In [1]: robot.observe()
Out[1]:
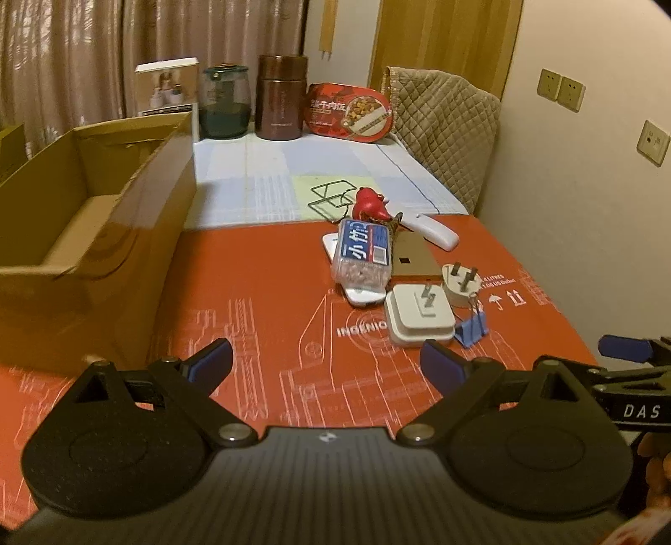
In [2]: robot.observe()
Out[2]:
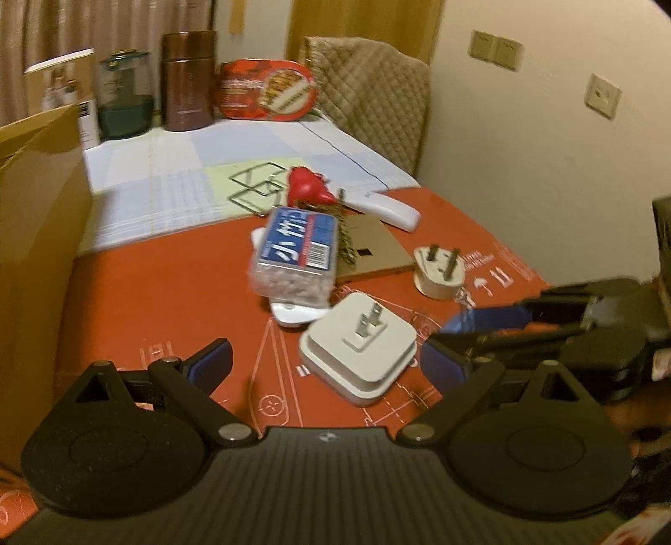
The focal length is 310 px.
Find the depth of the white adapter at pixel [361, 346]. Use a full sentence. Looking through the camera, the white adapter at pixel [361, 346] is about 18.1 centimeters away.
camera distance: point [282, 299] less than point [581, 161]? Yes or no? Yes.
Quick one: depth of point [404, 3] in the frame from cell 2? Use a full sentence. The picture puts point [404, 3] in the frame from cell 2 at a depth of 63.6 centimeters.
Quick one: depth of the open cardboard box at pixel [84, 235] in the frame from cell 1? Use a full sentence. The picture puts the open cardboard box at pixel [84, 235] in the frame from cell 1 at a depth of 34.0 centimeters.
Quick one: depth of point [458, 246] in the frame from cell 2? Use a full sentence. The camera depth at point [458, 246] in the frame from cell 2 is 33.3 centimeters.
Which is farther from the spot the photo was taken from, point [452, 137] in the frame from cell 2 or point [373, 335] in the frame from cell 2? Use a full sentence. Comparing point [373, 335] in the frame from cell 2 and point [452, 137] in the frame from cell 2, the more distant object is point [452, 137] in the frame from cell 2.
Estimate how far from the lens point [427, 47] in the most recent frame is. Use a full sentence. Looking through the camera, point [427, 47] in the most recent frame is about 77.6 centimeters away.
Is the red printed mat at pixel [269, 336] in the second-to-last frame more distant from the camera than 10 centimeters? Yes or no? Yes.
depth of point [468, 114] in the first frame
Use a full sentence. The range from the camera to point [468, 114] in the first frame is 78.2 centimeters.
